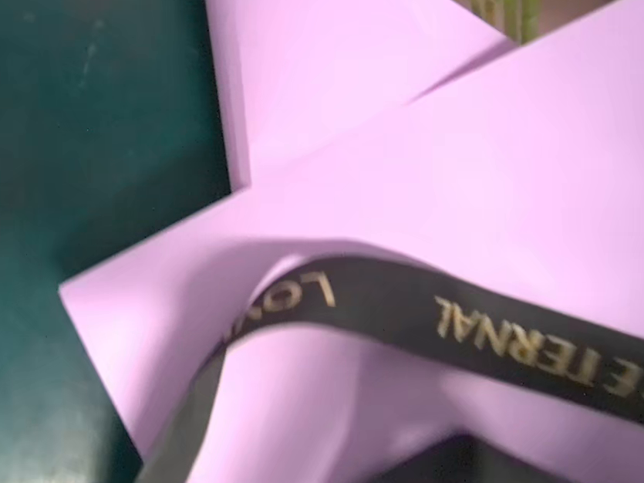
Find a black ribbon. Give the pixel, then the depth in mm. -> <543, 342>, 186 mm
